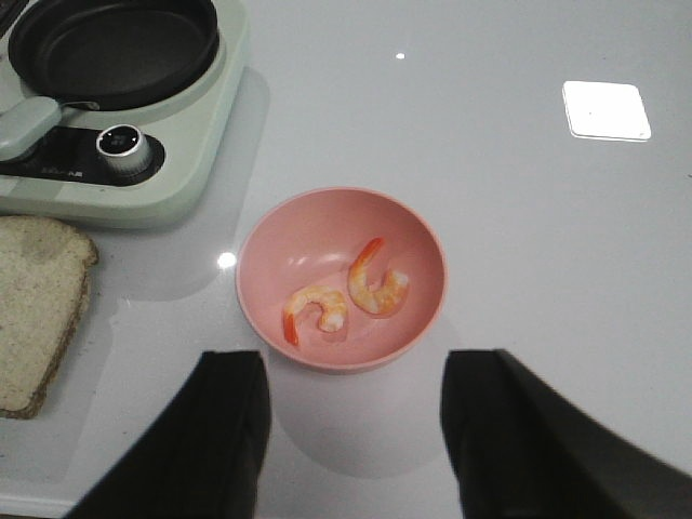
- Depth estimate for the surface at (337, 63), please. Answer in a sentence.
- The distance from the camera to the surface at (337, 63) is 52.4cm.
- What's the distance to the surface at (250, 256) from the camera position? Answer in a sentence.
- Looking through the camera, the surface at (250, 256) is about 33.9cm away.
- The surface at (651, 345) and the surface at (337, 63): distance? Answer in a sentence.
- The actual distance between the surface at (651, 345) and the surface at (337, 63) is close to 36.7cm.
